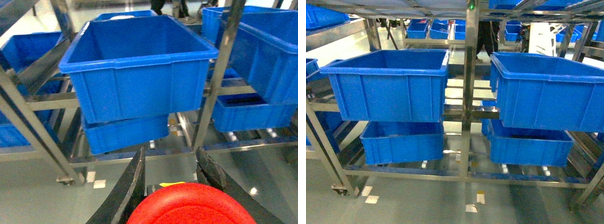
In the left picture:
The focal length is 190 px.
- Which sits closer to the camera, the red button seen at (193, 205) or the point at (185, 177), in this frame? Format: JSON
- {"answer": "red button seen at (193, 205)"}
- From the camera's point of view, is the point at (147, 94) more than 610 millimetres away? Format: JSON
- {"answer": false}
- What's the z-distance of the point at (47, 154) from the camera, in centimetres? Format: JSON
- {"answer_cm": 82.7}
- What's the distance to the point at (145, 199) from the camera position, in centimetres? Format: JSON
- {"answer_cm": 8.3}
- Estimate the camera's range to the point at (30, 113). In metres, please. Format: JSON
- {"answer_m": 0.647}
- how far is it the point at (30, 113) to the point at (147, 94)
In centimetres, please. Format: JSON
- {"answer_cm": 44.5}
